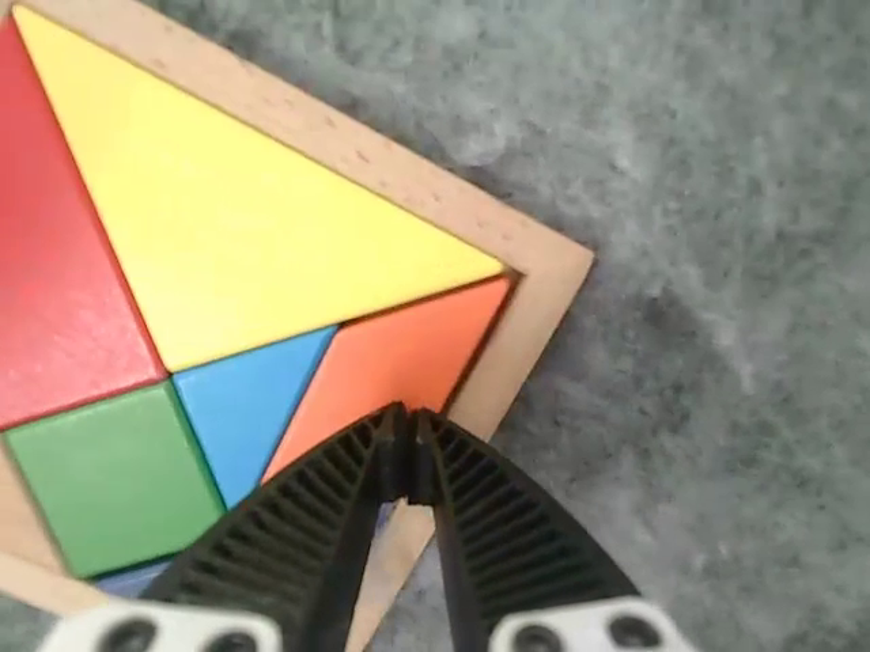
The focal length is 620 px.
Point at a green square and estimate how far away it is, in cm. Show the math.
Pixel: (109, 491)
Edges: (86, 407), (152, 559)
Apparent size = sqrt((152 - 86)^2 + (559 - 407)^2) = 166 px
Real size: about 3.7 cm
Depth = focal length * real size / apparent size = 620 * 3.7 / 166 = 13.8 cm
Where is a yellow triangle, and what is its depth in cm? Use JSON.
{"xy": [244, 230], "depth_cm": 12.1}
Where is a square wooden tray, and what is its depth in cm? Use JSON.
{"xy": [537, 318], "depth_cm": 12.4}
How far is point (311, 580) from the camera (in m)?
0.083
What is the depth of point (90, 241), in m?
0.121
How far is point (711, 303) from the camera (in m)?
0.127
